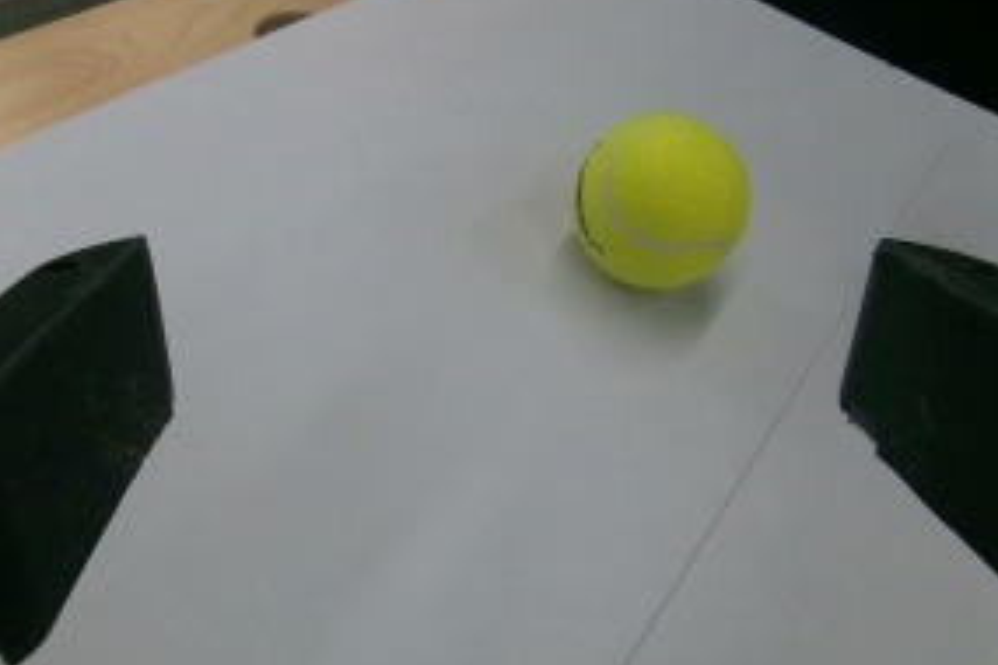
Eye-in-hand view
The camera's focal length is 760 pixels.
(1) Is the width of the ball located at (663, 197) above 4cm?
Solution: yes
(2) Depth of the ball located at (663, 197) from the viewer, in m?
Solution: 0.267
